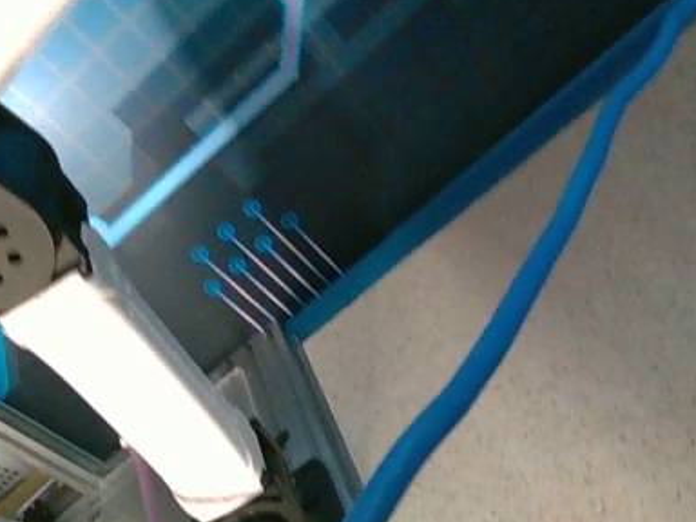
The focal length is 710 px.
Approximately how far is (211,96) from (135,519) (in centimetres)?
44.2

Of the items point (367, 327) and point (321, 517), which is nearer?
point (321, 517)

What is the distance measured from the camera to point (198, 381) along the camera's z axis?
397mm

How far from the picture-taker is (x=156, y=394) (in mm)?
376

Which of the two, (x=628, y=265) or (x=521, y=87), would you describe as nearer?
(x=628, y=265)

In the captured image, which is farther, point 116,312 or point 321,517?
point 321,517

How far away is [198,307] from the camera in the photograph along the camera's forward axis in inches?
30.06

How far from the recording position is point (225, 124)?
673 mm

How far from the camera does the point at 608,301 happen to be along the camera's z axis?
1.831ft

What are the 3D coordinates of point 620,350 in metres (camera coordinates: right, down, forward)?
(0.193, 0.065, 0.525)

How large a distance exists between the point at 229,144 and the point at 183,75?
7.8 centimetres

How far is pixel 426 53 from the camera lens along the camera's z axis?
0.70 meters

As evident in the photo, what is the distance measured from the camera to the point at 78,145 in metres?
0.64

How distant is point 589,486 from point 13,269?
1.243 ft

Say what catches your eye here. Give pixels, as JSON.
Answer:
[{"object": "blue wire", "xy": [502, 345]}]

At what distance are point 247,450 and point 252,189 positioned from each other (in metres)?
0.35

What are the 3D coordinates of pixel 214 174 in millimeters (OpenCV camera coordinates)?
(-132, -84, 695)

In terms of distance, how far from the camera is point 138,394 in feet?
1.22
